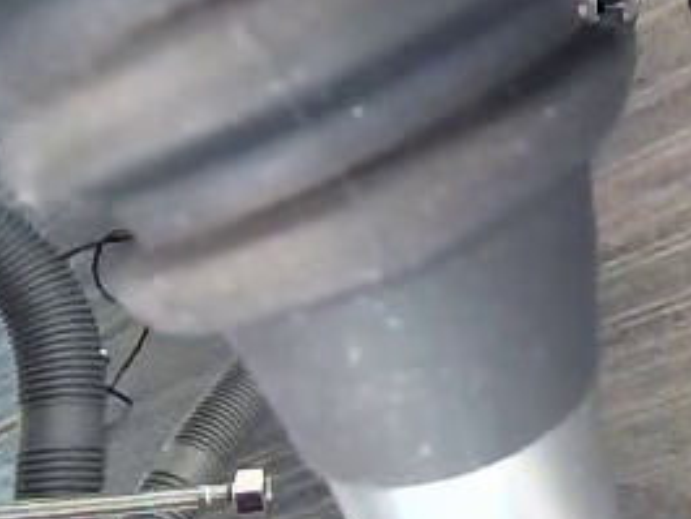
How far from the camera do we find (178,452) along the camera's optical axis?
485mm

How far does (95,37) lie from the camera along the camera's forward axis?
48 millimetres

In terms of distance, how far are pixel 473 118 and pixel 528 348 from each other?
16 mm

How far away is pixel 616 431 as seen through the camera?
60.0cm

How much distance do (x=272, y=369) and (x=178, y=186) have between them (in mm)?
14

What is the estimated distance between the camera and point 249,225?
0.05m

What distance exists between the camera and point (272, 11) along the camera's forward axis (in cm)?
4.8

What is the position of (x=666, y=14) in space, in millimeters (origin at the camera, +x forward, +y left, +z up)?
(586, -243, 185)

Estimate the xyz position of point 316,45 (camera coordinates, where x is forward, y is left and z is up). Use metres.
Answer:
(0.049, 0.002, 0.013)

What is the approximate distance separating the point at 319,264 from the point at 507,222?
13 mm

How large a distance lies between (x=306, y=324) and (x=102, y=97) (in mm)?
19

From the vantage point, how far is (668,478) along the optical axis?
580 mm

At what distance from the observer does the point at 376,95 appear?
0.05 meters

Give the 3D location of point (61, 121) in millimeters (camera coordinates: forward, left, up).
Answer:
(51, 18, 9)

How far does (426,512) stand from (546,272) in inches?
0.75

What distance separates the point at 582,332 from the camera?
0.06 metres

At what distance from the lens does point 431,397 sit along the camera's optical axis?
0.168 ft
